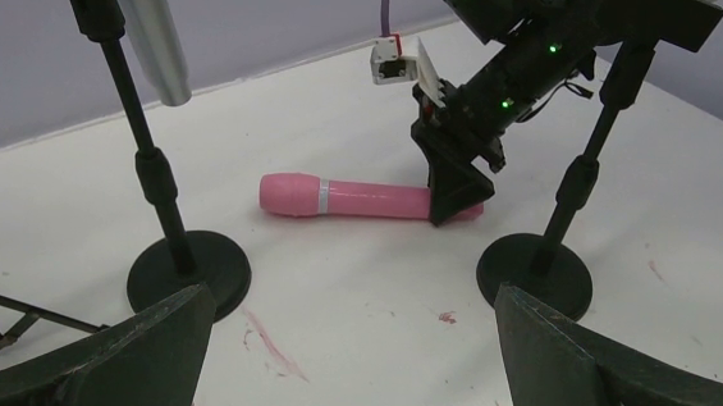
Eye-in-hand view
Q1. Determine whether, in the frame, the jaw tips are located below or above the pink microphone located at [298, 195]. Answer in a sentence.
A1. The jaw tips appear below the pink microphone located at [298, 195] in the frame.

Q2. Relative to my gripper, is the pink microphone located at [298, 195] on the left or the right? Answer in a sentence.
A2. In the photo, the pink microphone located at [298, 195] is found to the left of the gripper.

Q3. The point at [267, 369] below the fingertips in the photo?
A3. Yes.

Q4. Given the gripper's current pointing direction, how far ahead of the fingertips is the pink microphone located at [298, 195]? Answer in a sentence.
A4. The fingertips would come level with the pink microphone located at [298, 195] after a forward move of 276 mm.

